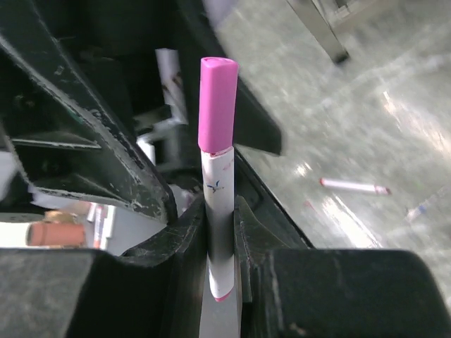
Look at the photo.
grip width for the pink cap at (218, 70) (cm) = 1.2
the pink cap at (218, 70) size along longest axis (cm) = 3.3
